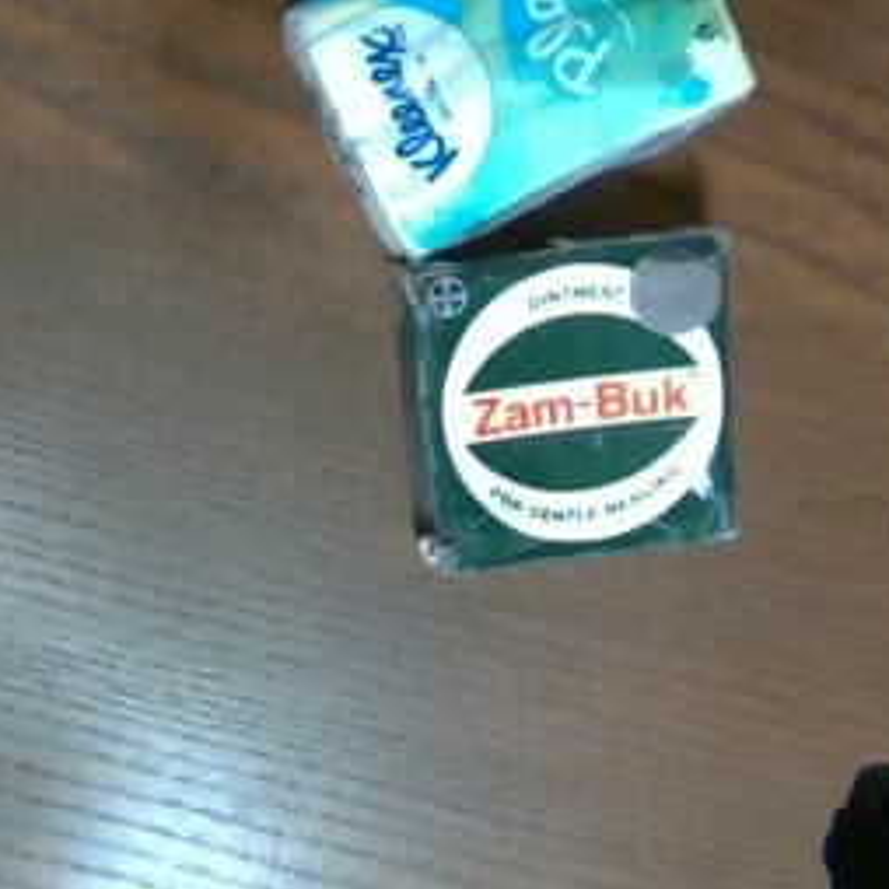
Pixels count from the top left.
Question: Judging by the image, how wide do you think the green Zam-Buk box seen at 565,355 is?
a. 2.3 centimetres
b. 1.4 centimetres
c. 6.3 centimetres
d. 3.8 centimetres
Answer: c

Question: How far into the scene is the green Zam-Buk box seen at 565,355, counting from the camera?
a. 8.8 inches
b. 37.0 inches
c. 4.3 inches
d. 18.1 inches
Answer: a

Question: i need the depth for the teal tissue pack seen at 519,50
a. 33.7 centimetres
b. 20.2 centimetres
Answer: b

